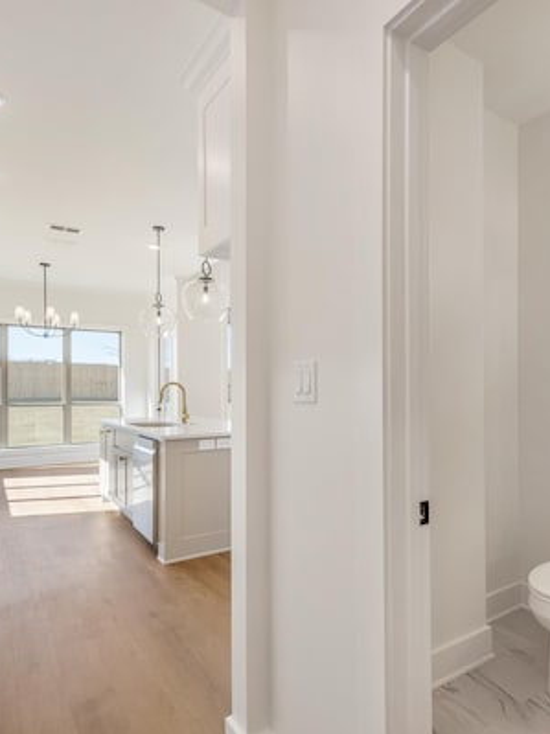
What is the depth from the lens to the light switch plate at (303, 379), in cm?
138.9
